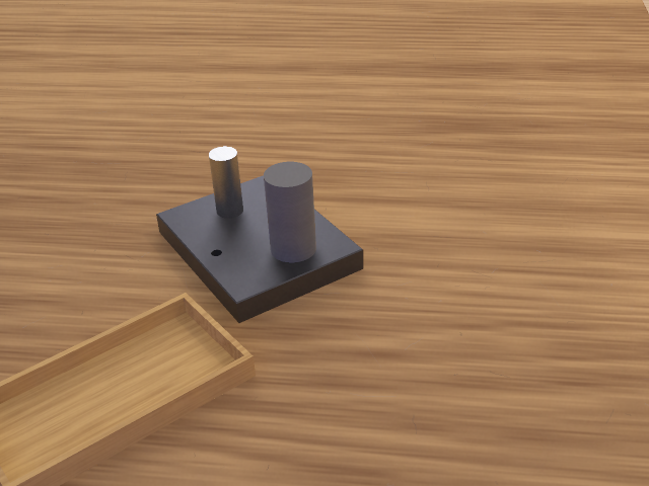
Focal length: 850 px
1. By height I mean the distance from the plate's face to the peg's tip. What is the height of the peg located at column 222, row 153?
~31 millimeters.
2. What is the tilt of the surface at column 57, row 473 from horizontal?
~90°.
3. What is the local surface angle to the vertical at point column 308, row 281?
~0°.
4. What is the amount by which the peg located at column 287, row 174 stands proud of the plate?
~39 millimeters.
